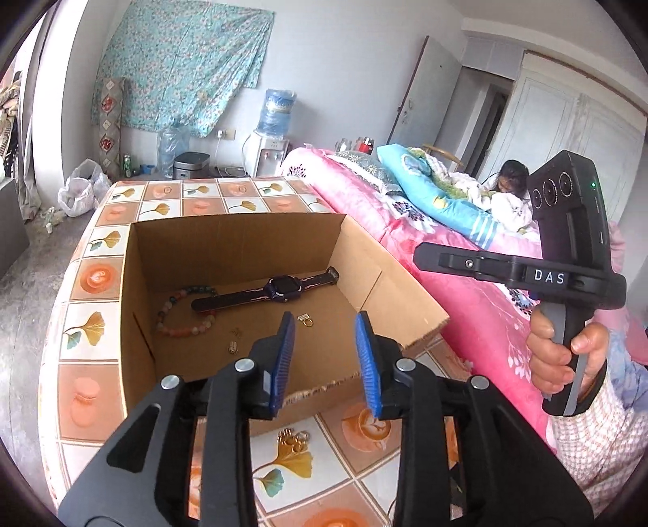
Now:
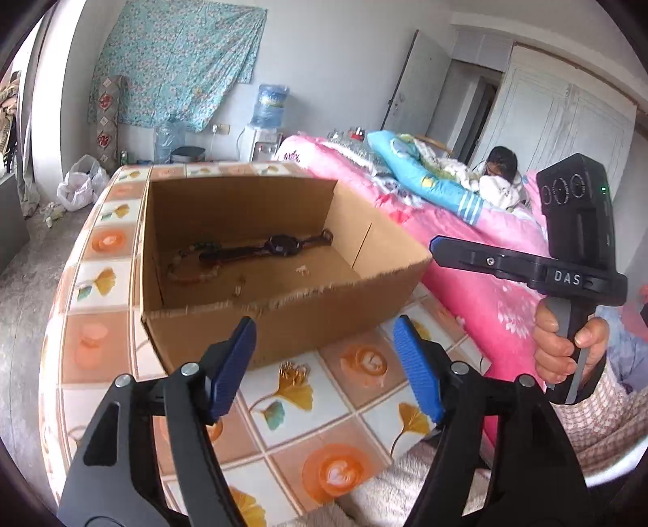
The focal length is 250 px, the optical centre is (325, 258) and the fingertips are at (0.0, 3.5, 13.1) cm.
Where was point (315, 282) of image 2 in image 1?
[318, 337]
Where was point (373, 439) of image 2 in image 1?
[371, 503]
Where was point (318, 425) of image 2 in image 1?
[316, 491]
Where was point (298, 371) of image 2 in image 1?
[298, 438]
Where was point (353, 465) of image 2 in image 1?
[350, 525]
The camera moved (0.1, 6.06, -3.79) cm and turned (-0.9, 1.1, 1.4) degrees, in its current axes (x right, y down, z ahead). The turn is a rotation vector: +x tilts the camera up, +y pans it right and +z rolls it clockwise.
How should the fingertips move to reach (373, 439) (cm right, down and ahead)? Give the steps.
Same point in image 1: (371, 503)
Lens distortion: too large to triangulate
Estimated depth: about 19.9 cm
Right of the camera: about 4.8 cm
Down from the camera: about 18.1 cm
Offset = (right, down, depth) - fingertips = (4.8, 18.1, 19.9) - (0.0, 3.5, 13.1) = (4.8, 14.6, 6.8) cm
Between the fingers? no
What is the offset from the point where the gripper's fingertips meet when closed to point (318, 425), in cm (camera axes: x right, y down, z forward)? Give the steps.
Same point in image 1: (316, 491)
Lens distortion: too large to triangulate
Estimated depth: about 20.2 cm
Right of the camera: about -0.7 cm
Down from the camera: about 16.0 cm
Offset = (right, down, depth) - fingertips = (-0.7, 16.0, 20.2) - (0.0, 3.5, 13.1) = (-0.7, 12.5, 7.1) cm
Between the fingers? no
